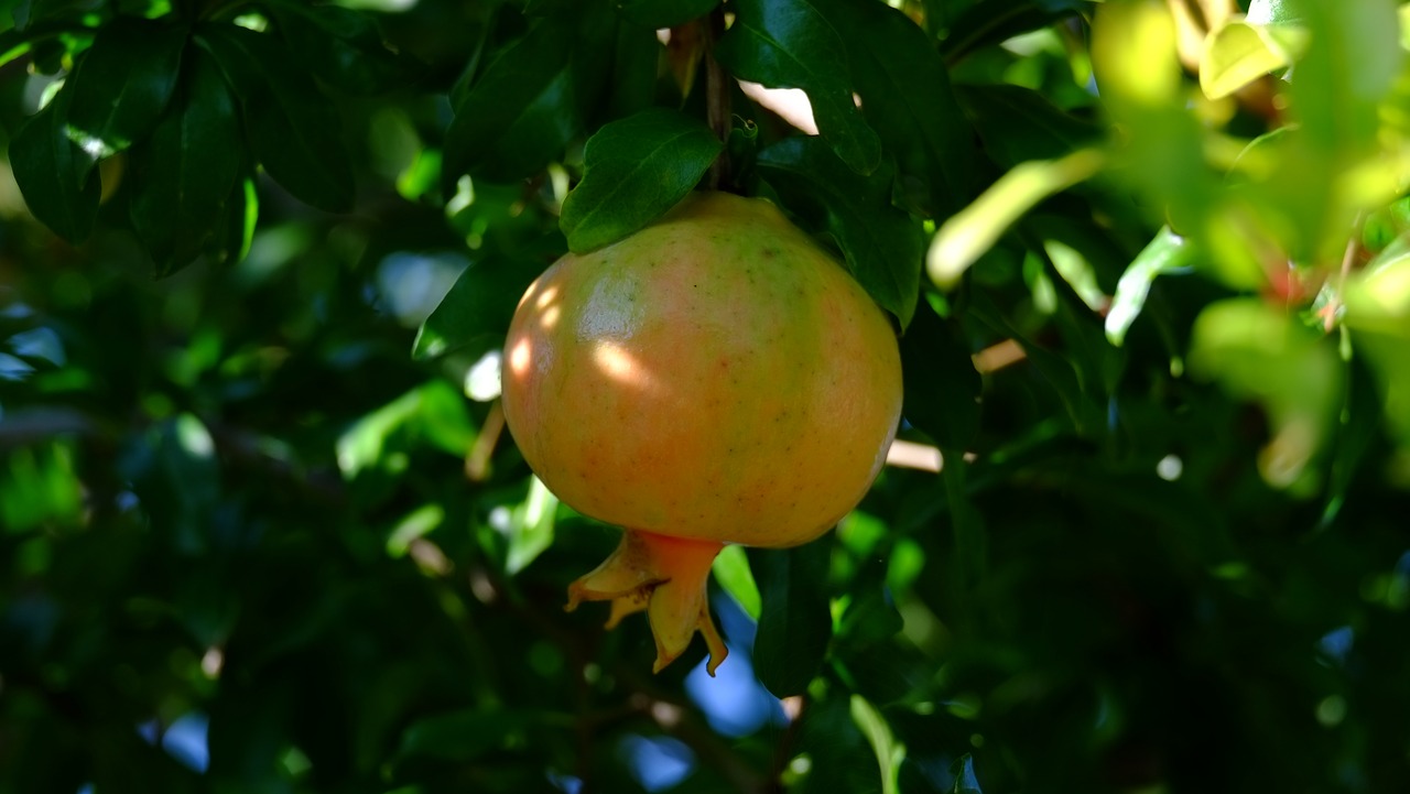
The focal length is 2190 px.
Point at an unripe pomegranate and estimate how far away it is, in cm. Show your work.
Pixel: (698, 401)
Edge pixels: (614, 624), (770, 206)
Apparent size = √((770 − 614)² + (624 − 206)²) = 446 px
True size ≈ 9.4 cm
Distance = focal length × true size ÷ apparent size = 2190 × 9.4 ÷ 446 = 46.2 cm
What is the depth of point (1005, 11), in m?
0.591
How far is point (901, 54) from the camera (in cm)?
52.4
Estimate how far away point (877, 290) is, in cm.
48.9
